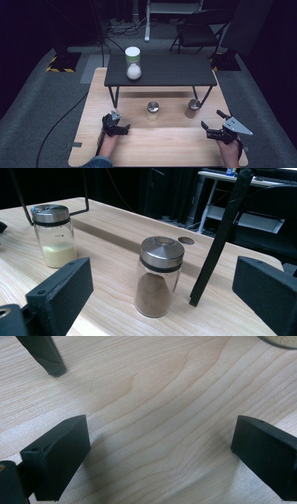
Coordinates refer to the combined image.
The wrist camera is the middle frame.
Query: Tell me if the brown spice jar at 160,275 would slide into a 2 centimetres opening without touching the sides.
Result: no
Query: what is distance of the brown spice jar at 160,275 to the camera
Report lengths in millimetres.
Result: 184 millimetres
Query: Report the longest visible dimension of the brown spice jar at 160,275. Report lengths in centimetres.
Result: 11.8 centimetres
